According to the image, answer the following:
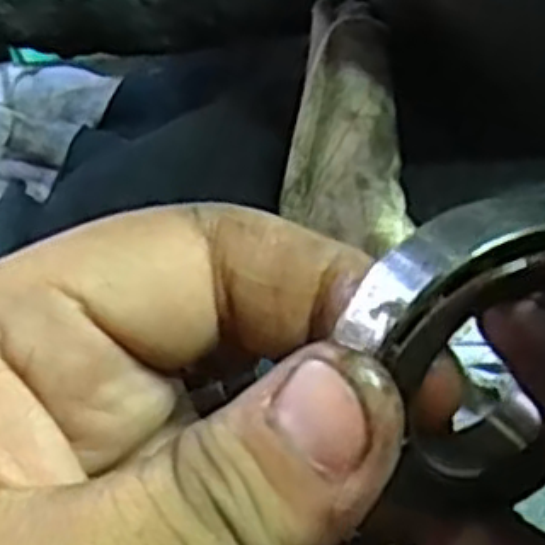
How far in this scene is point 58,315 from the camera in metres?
0.12

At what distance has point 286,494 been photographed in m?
0.11

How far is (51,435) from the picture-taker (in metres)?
0.12

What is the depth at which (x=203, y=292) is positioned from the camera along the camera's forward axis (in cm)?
13.0

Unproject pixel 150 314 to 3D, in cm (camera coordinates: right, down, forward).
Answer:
(-1.5, 0.5, 12.6)

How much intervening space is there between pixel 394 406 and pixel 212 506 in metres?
0.02

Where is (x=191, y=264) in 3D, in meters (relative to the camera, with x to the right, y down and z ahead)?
(-0.011, -0.001, 0.129)

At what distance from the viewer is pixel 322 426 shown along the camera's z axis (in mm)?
108

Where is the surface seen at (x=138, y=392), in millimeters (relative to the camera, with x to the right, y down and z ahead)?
(-18, 16, 131)

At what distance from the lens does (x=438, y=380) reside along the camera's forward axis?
120 millimetres

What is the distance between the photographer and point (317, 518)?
10.9 cm

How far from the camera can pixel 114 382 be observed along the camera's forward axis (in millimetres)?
128

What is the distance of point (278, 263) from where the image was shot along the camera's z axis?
0.13 m
